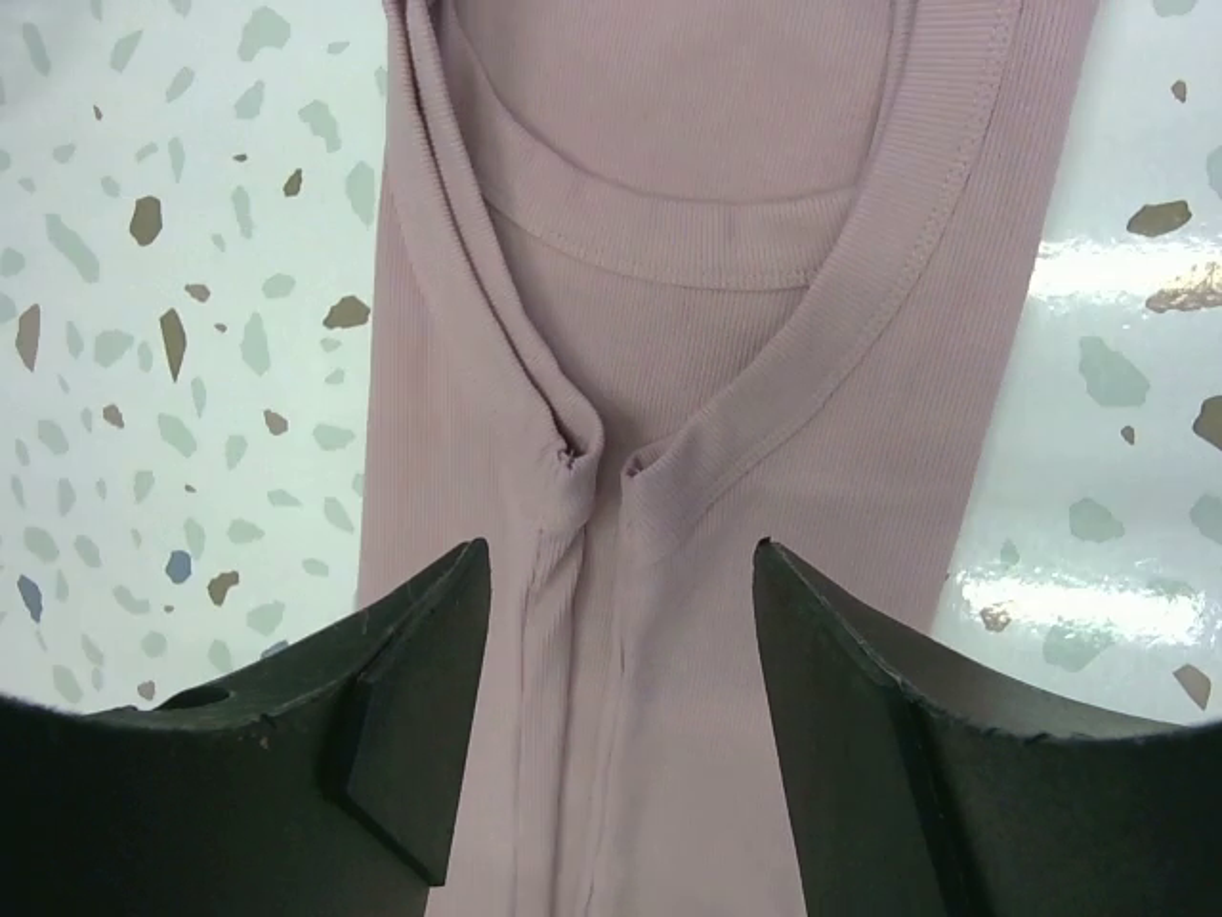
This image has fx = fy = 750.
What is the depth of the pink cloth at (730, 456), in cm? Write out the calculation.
True span: about 19.7 cm
Endpoints: (369, 439), (973, 468)
Span in pixels = sqrt((973 - 369)^2 + (468 - 439)^2) = 605 px
Depth = focal length * true span / span in pixels = 750 * 19.7 / 605 = 24.4 cm
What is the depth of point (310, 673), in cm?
8.2
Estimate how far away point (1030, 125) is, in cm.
19.4
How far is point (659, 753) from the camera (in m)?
0.259
